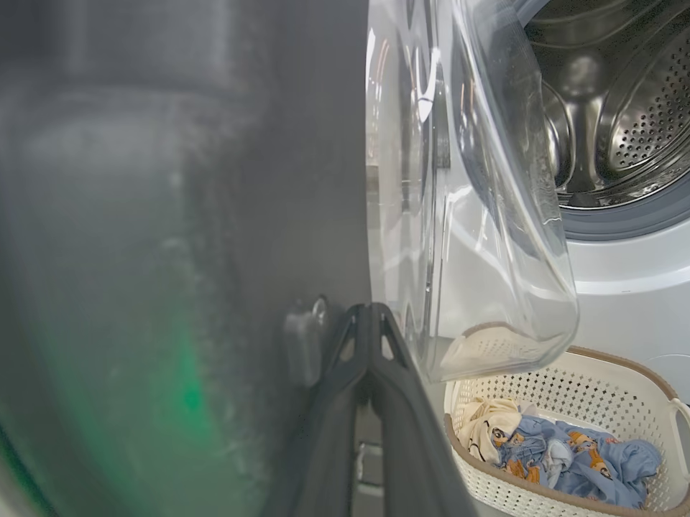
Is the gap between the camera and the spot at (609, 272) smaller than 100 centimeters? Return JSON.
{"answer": true}
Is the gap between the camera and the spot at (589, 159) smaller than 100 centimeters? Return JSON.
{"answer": true}
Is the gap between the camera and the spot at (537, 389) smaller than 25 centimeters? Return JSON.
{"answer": false}
